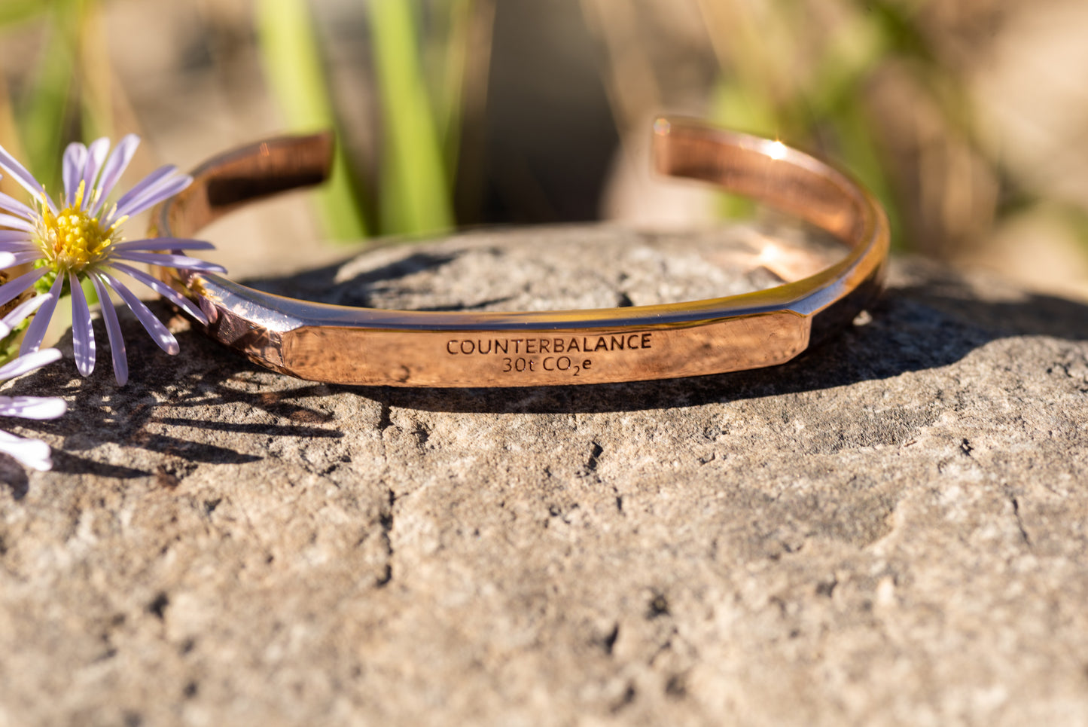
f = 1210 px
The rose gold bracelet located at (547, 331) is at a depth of 4.0 inches.
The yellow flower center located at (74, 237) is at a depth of 4.2 inches.
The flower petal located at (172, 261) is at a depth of 4.1 inches.
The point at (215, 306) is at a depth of 4.1 inches.
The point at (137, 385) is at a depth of 4.2 inches.
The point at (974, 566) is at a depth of 3.6 inches.
